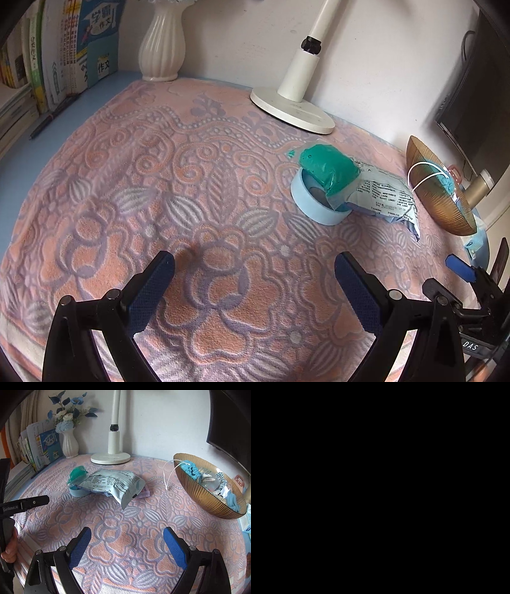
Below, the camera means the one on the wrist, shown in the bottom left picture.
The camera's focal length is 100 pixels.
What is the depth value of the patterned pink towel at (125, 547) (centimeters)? About 13.0 cm.
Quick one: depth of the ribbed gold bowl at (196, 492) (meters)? Approximately 0.142 m.
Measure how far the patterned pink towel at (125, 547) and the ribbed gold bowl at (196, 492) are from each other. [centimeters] The distance is about 15.3 cm.
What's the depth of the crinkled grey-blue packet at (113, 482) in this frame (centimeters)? Somewhere near 16.1 cm.
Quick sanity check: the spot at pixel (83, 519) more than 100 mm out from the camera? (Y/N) Y
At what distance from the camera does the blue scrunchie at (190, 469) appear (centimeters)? Maybe 14.1 cm.
